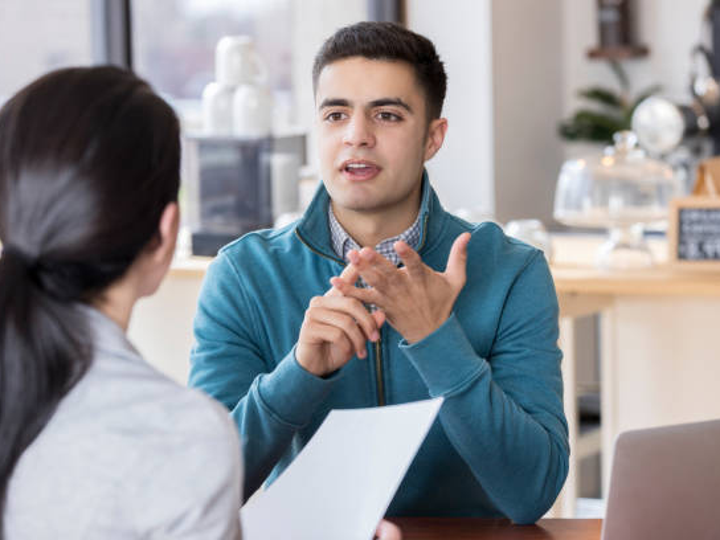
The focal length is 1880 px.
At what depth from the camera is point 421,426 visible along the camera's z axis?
1622 millimetres

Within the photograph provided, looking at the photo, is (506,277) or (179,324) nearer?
(506,277)

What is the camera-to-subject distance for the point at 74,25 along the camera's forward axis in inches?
200

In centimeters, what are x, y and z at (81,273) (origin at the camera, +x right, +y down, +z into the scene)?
(-19, 0, 129)

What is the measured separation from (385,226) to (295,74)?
4.37 m

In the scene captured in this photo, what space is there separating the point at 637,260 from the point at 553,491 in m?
2.26

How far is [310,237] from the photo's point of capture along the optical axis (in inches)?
96.1

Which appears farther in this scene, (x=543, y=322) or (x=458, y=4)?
(x=458, y=4)

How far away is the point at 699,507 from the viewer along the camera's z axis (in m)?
1.65

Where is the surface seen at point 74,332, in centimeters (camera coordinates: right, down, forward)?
(-19, 4, 127)

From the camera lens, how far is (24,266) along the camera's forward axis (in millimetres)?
1268

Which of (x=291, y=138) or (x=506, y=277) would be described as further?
(x=291, y=138)

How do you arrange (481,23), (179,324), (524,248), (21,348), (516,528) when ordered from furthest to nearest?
(481,23)
(179,324)
(524,248)
(516,528)
(21,348)

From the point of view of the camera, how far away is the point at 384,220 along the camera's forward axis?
2.46 meters

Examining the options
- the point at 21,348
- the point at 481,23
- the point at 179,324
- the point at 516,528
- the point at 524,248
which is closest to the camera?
the point at 21,348

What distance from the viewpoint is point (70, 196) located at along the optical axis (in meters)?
1.24

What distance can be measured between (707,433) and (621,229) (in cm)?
286

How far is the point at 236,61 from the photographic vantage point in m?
4.82

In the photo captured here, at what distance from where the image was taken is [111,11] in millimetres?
5104

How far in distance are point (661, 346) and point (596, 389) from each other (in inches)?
110

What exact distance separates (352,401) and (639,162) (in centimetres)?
225

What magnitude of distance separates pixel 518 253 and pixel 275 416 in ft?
1.58

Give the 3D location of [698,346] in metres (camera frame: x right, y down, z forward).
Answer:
(0.73, 0.16, 4.07)
